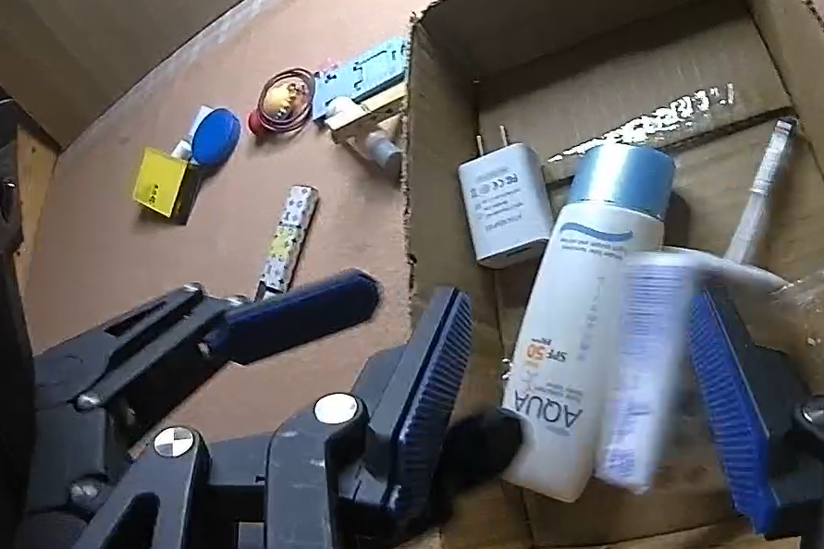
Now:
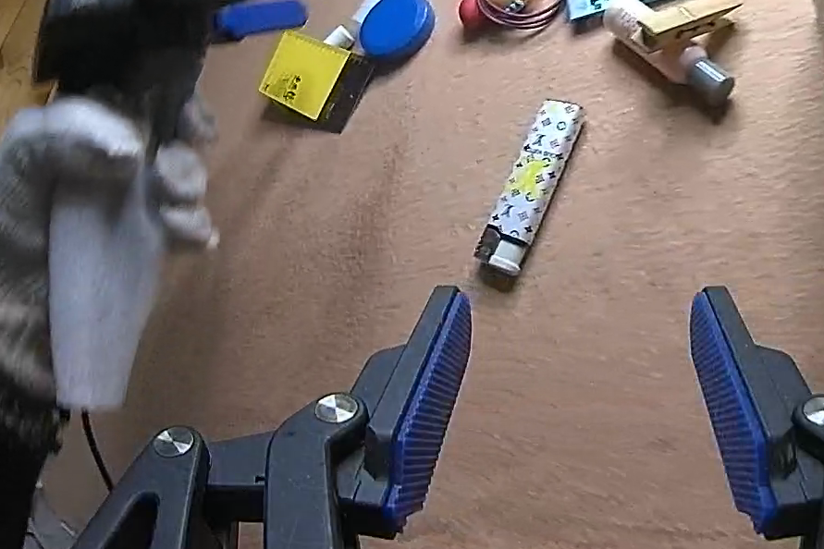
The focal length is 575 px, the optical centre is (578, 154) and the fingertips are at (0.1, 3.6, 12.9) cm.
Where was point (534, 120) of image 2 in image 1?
[286, 201]
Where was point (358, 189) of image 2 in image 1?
[193, 267]
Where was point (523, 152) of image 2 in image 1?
[279, 226]
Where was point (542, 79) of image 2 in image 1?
[299, 168]
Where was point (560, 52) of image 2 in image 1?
[310, 145]
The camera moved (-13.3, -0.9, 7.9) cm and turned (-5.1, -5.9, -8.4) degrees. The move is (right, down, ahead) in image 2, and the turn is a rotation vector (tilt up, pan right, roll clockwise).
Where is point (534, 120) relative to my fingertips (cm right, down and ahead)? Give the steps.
In image 1: (286, 201)
Lens distortion: too large to triangulate
Depth ≈ 27.2 cm
Right of the camera = (x - centre x) × depth / focal length = (534 - 578) × 27.2 / 575 = -2.1 cm
Down from the camera = (y - centre y) × depth / focal length = (120 - 154) × 27.2 / 575 = -1.6 cm
From the fingertips = (right, down, depth) - fingertips = (-2.1, -1.6, 27.2) - (0.1, 3.6, 12.9) = (-2.2, -5.2, 14.3) cm
Is that point where the fingertips would close? no
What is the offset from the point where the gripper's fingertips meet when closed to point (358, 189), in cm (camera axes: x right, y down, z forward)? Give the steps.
In image 1: (193, 267)
Lens distortion: too large to triangulate
Depth ≈ 31.1 cm
Right of the camera ≈ -12.6 cm
Down from the camera ≈ 2.0 cm
From the fingertips = (right, down, depth) - fingertips = (-12.6, 2.0, 31.1) - (0.1, 3.6, 12.9) = (-12.7, -1.6, 18.2) cm
Is that point where the fingertips would close? no
